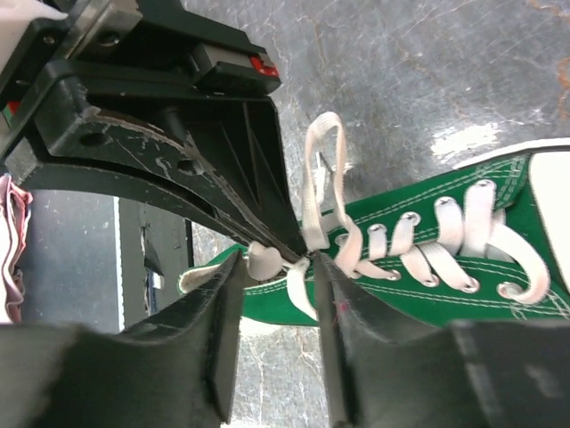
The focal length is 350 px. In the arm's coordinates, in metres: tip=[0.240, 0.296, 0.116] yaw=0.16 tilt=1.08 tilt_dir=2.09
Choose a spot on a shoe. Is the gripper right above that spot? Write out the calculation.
Shoe: at (468, 242)
Spot straight below the gripper: (298, 262)
Offset right in the picture ≈ 0.068 m
Offset up in the picture ≈ 0.008 m
Picture right, in the arm's axes = (cos(yaw), sin(yaw)) = (cos(0.16), sin(0.16)) = (0.987, 0.159)
Picture up, in the arm's axes = (-sin(yaw), cos(yaw)) = (-0.159, 0.987)
Move = offset right * picture right + offset up * picture up = 0.068 * (0.987, 0.159) + 0.008 * (-0.159, 0.987) = (0.066, 0.019) m
Target = tip + move = (0.240, 0.296) + (0.066, 0.019) = (0.306, 0.315) m
Distance to move = sqrt(0.066^2 + 0.019^2) = 0.069 m
Lined up (within 0.02 m)? 0.069 >= 0.02, so no
